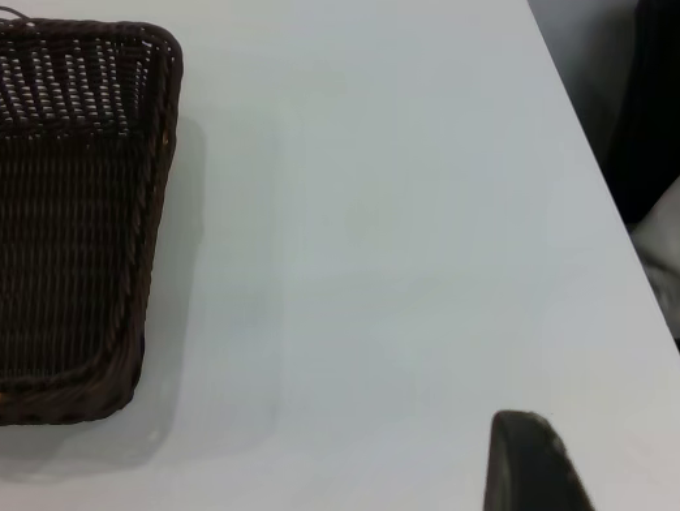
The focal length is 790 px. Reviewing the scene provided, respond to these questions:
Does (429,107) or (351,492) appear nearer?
(351,492)

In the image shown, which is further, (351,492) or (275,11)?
(275,11)

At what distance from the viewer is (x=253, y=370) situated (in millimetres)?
509

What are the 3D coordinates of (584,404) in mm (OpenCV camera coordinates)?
(153, 94, 510)

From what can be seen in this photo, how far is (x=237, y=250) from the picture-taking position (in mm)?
558

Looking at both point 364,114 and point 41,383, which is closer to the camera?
point 41,383

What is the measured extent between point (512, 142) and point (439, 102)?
0.067 meters

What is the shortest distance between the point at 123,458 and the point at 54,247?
0.170 metres

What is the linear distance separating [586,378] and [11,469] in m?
0.361

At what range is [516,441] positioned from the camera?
116mm

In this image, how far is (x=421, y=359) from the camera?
519mm

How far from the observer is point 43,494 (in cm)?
46.3

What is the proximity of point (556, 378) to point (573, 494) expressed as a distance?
438 millimetres

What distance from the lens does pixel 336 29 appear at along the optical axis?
68.6 cm

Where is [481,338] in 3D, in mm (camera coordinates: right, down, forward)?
(93, 55, 530)

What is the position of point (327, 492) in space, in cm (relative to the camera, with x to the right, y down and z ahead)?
(-0.7, 14.0, 47.1)

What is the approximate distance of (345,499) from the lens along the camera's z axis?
46.9cm

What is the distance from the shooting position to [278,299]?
1.765 ft

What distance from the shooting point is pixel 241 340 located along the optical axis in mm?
520

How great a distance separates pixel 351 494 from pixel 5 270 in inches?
11.16

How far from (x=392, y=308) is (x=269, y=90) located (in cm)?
22.1
